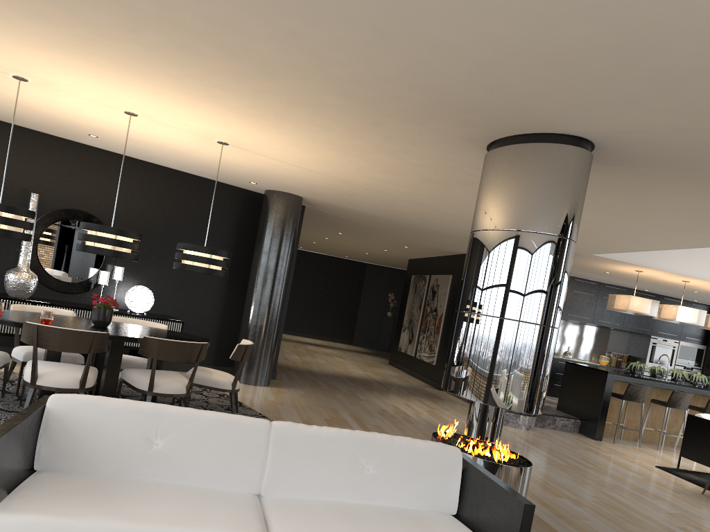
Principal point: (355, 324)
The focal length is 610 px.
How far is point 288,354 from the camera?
1362cm

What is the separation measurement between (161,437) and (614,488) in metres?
5.24

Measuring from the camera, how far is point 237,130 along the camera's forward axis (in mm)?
5490

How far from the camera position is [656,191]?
4.96m

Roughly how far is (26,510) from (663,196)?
16.5 ft

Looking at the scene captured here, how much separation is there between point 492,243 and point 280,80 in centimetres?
178

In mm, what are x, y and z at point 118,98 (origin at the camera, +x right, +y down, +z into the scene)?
(-1974, -1897, 5119)

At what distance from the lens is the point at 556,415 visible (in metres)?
9.62

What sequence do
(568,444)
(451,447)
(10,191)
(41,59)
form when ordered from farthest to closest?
(568,444) > (10,191) > (41,59) > (451,447)

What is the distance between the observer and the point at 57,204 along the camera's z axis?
24.6 feet

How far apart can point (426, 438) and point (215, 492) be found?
187 inches

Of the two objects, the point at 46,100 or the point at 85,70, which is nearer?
the point at 85,70

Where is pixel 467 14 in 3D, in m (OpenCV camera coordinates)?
(0.49, -1.35, 2.67)

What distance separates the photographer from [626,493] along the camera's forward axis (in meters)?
6.20

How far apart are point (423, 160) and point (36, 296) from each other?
5109mm

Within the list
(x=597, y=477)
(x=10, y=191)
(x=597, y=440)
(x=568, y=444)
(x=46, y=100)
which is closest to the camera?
(x=46, y=100)

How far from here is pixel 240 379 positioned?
858 cm

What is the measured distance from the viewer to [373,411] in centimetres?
831

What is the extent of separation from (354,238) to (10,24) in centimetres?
943

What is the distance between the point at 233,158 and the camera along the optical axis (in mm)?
6778

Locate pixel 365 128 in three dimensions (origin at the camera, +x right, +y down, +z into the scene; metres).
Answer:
(0.08, -1.50, 4.69)

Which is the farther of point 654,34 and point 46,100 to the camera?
point 46,100
